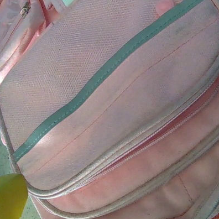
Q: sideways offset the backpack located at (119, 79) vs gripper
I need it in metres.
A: 0.010 metres left.
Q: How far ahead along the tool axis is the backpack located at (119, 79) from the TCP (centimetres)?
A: 8.9 centimetres.
